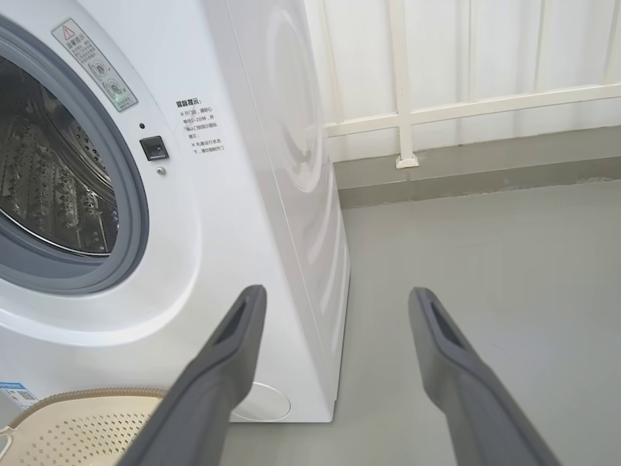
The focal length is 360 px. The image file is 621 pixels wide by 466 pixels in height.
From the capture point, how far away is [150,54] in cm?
28.3

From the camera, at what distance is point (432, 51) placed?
0.988 metres

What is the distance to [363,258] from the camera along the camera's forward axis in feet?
2.999

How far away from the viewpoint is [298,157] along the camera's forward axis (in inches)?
18.36

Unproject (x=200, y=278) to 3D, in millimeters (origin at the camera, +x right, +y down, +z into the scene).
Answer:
(-119, 50, 399)

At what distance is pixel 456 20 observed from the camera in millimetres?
942

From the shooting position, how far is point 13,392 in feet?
1.983

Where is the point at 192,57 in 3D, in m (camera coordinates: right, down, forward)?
(-0.090, -0.134, 0.280)

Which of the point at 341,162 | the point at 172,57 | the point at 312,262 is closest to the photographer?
the point at 172,57

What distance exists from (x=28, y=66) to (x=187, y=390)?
371 millimetres

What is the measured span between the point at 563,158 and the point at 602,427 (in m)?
0.816

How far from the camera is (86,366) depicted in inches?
20.57

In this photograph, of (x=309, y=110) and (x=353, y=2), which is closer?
(x=309, y=110)

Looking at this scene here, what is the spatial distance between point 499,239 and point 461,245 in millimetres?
90

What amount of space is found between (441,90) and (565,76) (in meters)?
0.342

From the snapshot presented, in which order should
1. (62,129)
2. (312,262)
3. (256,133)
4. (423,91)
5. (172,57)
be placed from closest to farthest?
(172,57) < (256,133) < (312,262) < (62,129) < (423,91)

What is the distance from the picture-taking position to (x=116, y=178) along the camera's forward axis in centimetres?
36.2

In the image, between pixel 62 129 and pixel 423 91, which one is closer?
pixel 62 129

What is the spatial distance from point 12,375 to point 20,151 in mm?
359

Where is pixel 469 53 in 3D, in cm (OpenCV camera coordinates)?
(44.0, -49.6, 97.5)

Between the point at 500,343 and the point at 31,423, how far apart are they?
0.736 meters

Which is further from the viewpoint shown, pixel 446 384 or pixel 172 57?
pixel 172 57

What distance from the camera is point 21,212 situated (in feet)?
1.750
